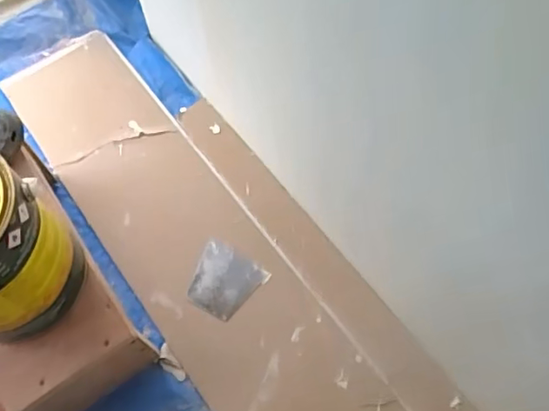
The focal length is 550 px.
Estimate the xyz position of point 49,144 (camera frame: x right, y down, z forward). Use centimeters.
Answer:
(-42.0, -11.3, 101.7)

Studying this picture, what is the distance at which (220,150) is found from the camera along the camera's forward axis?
96.3cm

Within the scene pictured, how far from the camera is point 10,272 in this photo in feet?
1.78

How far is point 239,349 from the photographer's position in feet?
2.68

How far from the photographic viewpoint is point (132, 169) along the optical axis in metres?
0.95

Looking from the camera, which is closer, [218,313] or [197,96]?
[218,313]

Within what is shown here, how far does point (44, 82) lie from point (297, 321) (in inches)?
26.49

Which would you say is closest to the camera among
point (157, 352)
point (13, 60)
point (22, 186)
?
point (22, 186)

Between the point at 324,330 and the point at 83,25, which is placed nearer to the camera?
the point at 324,330

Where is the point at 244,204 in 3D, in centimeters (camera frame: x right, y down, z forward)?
(-5.1, -0.1, 91.0)

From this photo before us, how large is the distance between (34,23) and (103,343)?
72.6 cm

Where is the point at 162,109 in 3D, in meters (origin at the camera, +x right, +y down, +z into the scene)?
(-0.203, -0.173, 0.989)

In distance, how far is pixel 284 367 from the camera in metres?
0.80

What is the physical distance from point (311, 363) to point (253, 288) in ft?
0.47

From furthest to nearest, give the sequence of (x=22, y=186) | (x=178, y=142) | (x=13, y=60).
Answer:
1. (x=13, y=60)
2. (x=178, y=142)
3. (x=22, y=186)

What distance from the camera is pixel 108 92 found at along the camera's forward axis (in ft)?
3.36

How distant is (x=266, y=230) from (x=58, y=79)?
0.52 metres

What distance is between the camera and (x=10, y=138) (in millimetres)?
757

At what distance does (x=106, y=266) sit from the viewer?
2.884ft

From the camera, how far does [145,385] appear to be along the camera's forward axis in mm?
804

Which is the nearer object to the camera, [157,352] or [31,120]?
[157,352]

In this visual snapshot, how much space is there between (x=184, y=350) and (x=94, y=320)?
187 millimetres
